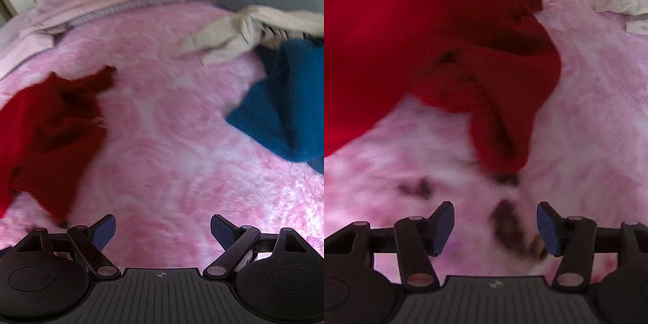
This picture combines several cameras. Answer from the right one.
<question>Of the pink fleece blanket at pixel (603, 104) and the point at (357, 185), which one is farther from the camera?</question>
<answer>pink fleece blanket at pixel (603, 104)</answer>
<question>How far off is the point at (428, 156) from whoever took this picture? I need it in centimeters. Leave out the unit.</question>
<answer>20.0</answer>
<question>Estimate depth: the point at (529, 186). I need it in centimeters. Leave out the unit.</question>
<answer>21.4</answer>
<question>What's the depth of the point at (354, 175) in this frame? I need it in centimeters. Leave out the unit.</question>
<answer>18.0</answer>
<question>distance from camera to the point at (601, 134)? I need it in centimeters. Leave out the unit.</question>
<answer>25.6</answer>
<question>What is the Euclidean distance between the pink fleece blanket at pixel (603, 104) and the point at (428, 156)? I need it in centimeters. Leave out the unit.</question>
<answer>20.7</answer>
